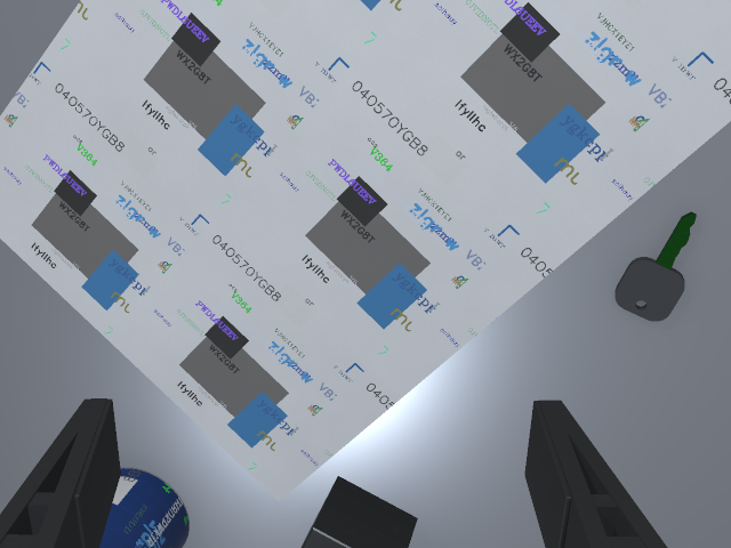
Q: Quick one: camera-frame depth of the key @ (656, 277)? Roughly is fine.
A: 0.37m
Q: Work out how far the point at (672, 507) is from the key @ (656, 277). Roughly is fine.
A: 0.10m
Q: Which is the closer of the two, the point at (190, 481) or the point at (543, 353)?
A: the point at (543, 353)
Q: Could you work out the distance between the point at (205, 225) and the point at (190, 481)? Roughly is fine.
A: 0.13m
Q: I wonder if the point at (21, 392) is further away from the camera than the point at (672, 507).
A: yep
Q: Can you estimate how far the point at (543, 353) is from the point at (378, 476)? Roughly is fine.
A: 0.10m
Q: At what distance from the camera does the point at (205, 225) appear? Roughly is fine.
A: 0.41m
